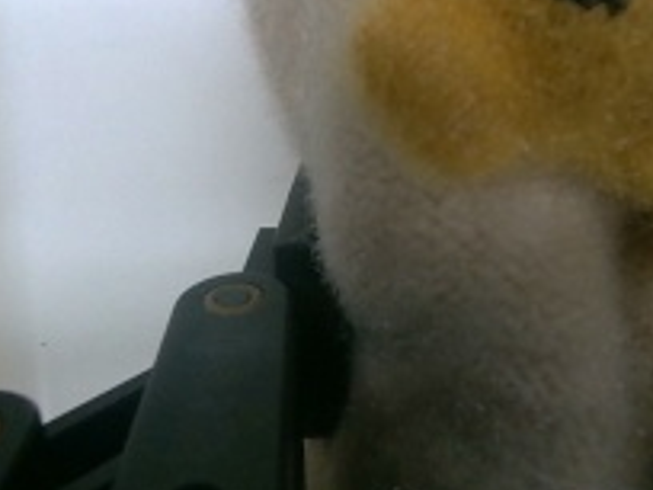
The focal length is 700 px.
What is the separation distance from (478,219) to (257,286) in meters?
0.031

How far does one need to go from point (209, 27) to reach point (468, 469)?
94 mm

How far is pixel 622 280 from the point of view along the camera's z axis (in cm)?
6.2

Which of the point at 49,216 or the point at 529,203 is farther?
the point at 49,216

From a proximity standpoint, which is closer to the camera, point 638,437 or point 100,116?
point 638,437

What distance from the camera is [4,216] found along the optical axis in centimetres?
13.3

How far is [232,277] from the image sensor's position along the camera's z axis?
8.4 cm

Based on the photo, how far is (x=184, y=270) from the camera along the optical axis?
0.447ft

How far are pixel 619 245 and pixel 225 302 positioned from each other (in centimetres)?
4.2

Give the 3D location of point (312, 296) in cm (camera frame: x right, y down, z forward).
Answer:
(-0.1, 0.6, 8.2)

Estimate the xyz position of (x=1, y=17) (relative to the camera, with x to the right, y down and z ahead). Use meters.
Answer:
(-0.057, -0.040, 0.128)

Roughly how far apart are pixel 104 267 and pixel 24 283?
14mm

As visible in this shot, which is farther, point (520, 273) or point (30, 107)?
point (30, 107)

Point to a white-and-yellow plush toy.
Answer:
(564,139)

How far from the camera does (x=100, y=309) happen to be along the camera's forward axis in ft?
0.448

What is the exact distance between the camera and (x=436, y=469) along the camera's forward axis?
7.1 centimetres

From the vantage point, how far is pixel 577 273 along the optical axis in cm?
6.1

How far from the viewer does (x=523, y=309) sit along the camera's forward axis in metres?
0.062
